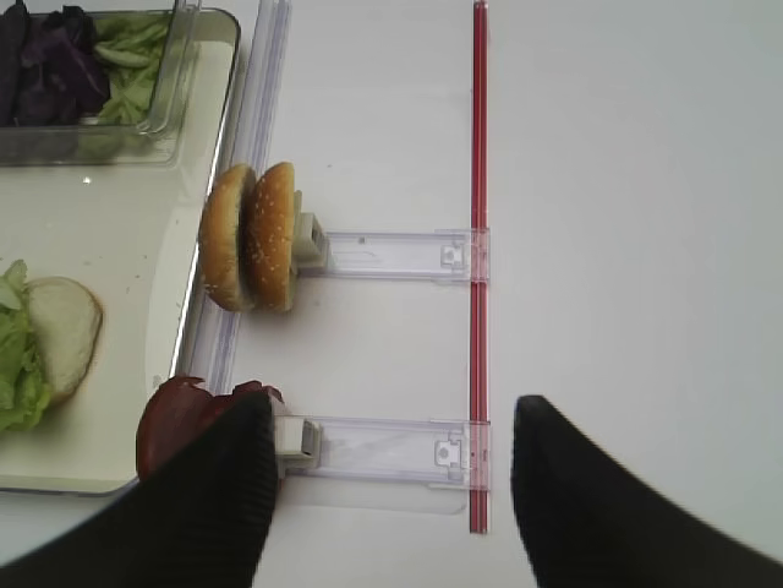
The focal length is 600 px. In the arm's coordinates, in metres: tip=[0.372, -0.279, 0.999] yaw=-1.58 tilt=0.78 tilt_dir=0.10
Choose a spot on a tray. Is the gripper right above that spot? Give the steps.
Tray: at (113, 227)
Going straight down, the gripper lands at: (437, 497)
Error right in the picture ≈ -0.228 m
Error up in the picture ≈ 0.182 m
Picture right, in the arm's axes = (cos(yaw), sin(yaw)) = (cos(-1.58), sin(-1.58)) = (-0.009, -1.000)
Picture up, in the arm's axes = (-sin(yaw), cos(yaw)) = (1.000, -0.009)
Move = error right × picture right + error up × picture up = -0.228 × (-0.009, -1.000) + 0.182 × (1.000, -0.009) = (0.184, 0.226) m
Target = tip + move = (0.372, -0.279) + (0.184, 0.226) = (0.556, -0.053) m
Distance to move = √(0.184² + 0.226²) = 0.291 m
Lined up (within 0.02 m)? 0.291 ≥ 0.02, so no
